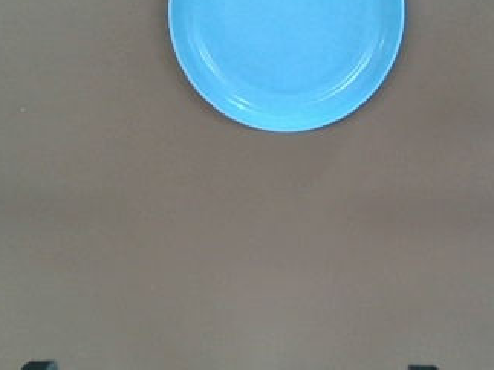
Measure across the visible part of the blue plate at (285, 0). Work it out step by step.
Physical span ~ 19.9 cm
Opposite edges: (170, 11), (403, 11)
Span in the image = 403 - 170 = 233 px
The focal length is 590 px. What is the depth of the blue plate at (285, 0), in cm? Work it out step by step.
Distance = focal length * physical span / span in the image = 590 * 19.9 / 233 = 50.4 cm
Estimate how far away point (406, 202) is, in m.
0.575
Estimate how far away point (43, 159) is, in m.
0.572
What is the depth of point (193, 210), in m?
0.584
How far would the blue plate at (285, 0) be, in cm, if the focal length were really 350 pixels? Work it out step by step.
Distance = focal length * physical span / span in the image = 350 * 19.9 / 233 = 29.9 cm
